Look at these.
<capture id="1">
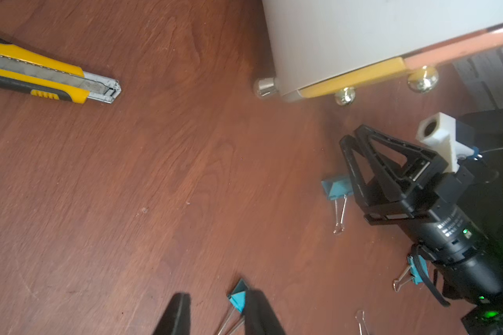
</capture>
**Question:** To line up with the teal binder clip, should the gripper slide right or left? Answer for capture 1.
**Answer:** right

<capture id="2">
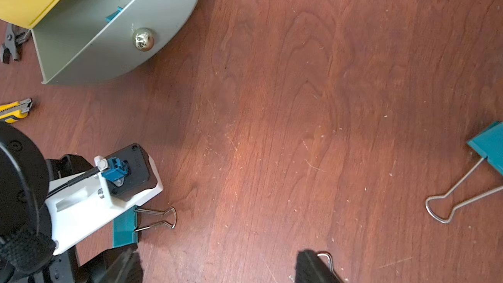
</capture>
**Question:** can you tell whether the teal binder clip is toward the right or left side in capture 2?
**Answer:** left

